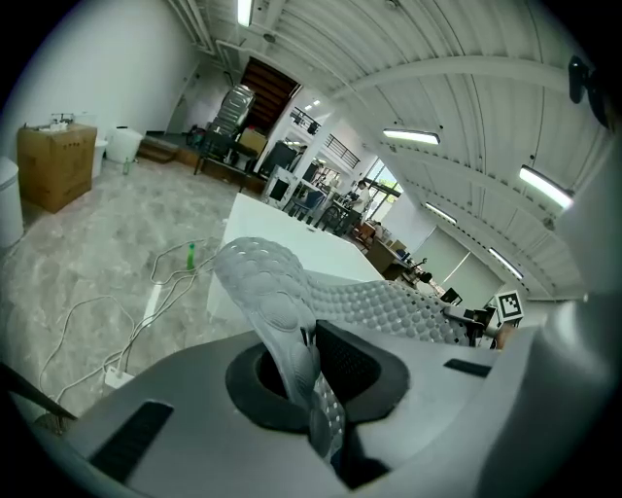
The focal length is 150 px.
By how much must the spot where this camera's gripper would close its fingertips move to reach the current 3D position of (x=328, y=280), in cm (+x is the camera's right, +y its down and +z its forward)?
(9.8, 14.7, 78.2)

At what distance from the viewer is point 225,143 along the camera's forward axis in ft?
6.610

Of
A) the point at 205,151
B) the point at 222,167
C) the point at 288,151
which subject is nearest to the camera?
the point at 205,151

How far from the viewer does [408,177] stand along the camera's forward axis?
4100mm

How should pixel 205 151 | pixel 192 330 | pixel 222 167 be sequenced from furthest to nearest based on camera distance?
pixel 222 167, pixel 205 151, pixel 192 330

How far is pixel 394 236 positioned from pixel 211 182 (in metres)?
6.752

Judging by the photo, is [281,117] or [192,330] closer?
[192,330]

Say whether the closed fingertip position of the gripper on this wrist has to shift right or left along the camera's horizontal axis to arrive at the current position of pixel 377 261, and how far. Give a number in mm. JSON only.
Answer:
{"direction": "right", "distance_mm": 1074}

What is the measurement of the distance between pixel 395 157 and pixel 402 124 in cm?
169.1

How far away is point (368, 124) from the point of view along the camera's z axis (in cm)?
283.2

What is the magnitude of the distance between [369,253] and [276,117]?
4.472 metres

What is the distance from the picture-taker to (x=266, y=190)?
2.884 metres

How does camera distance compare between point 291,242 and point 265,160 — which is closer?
point 291,242

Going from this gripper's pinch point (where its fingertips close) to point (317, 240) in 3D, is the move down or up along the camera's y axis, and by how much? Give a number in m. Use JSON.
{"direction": "up", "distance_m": 0.118}

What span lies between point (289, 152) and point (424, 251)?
6.227 meters

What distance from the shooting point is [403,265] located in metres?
2.404

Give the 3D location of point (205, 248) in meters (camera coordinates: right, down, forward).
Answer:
(-0.947, 0.002, 1.140)

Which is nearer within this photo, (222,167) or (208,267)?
(208,267)

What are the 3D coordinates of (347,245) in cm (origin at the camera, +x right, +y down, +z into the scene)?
(41.0, -3.1, 166.3)

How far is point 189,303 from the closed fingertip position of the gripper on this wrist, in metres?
1.029

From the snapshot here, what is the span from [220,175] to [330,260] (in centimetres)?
304.4

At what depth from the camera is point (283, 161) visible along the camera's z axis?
3125 mm

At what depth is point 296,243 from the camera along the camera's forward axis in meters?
0.971

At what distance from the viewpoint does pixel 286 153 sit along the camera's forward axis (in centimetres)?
305.5

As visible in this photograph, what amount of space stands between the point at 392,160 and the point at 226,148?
4.472 m

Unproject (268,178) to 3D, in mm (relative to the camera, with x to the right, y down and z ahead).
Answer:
(-1003, -1626, 3146)

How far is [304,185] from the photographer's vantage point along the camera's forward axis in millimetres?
3397
